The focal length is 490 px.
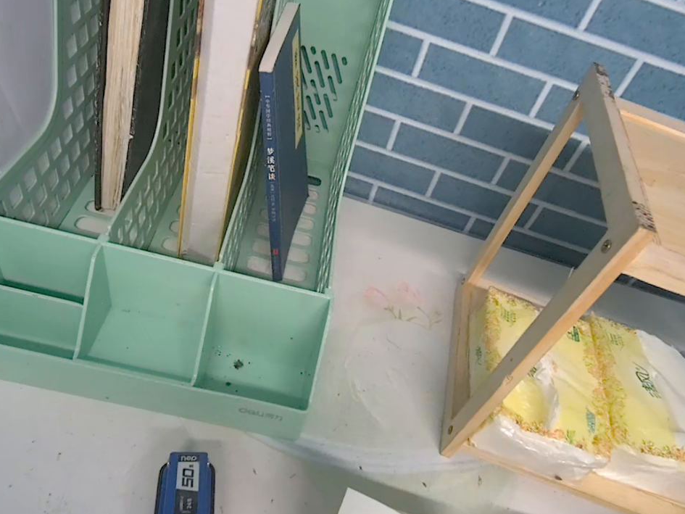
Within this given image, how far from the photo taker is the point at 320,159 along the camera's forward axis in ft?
1.839

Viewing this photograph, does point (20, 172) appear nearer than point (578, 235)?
Yes

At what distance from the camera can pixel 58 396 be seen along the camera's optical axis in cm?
33.8

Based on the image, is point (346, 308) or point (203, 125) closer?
point (203, 125)

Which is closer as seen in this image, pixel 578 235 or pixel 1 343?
pixel 1 343

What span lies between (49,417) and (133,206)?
15.5 centimetres

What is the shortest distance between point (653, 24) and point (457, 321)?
0.297 m

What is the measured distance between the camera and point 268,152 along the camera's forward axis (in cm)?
36.5

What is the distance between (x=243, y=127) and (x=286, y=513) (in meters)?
0.254

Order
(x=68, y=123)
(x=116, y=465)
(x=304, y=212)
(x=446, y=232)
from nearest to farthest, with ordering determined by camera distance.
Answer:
(x=116, y=465), (x=68, y=123), (x=304, y=212), (x=446, y=232)

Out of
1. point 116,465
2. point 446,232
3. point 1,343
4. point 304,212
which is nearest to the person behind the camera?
point 116,465

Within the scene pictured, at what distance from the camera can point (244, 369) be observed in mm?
385

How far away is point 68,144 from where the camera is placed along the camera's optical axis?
1.406ft

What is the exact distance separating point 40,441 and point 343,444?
212mm

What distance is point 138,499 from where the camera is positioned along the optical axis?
0.308 m

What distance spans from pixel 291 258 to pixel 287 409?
0.175m

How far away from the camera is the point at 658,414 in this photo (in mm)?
373

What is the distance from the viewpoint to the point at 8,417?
321 millimetres

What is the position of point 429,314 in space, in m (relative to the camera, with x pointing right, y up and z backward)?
(0.083, -0.055, -0.478)

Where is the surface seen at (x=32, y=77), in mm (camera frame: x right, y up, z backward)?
(-234, 125, -362)

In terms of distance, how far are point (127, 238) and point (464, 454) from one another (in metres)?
0.312

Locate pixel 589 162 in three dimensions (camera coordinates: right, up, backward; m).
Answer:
(0.261, 0.092, -0.534)

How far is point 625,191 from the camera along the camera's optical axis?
25.0cm
